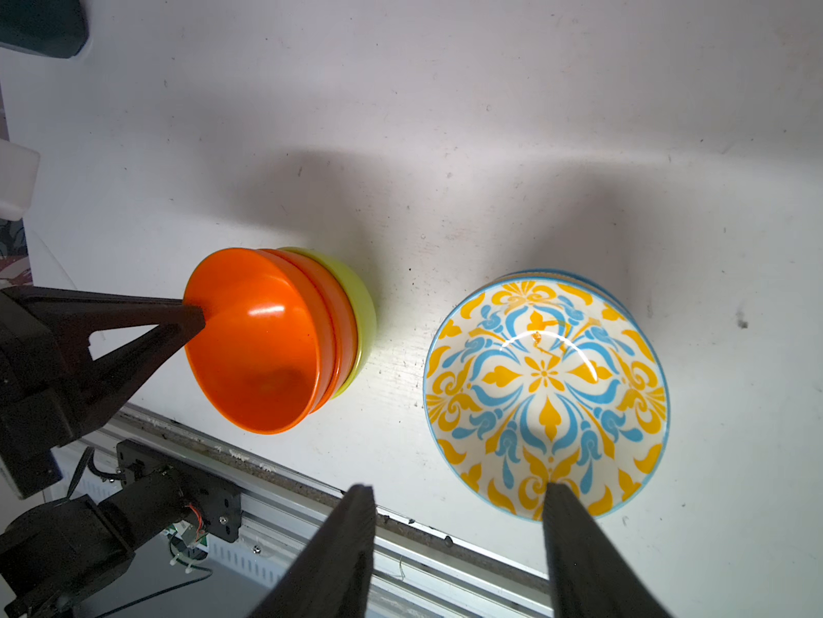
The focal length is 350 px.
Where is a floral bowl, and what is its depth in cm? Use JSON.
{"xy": [544, 391], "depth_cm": 21.7}
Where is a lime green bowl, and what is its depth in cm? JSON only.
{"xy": [361, 299], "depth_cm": 26.8}
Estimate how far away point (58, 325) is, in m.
0.150
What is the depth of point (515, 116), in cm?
23.7
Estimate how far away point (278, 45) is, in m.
0.282
